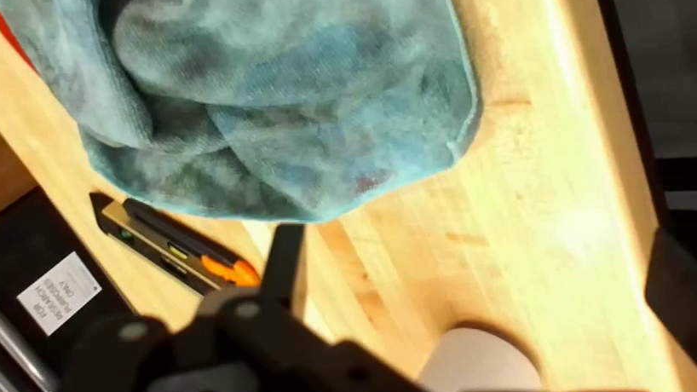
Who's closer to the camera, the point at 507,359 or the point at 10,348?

The point at 507,359.

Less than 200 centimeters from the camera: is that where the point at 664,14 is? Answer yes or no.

Yes.

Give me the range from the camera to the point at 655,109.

123.9 centimeters.

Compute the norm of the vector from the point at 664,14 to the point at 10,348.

243.1 centimeters.

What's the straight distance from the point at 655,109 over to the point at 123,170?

114.4 centimeters.

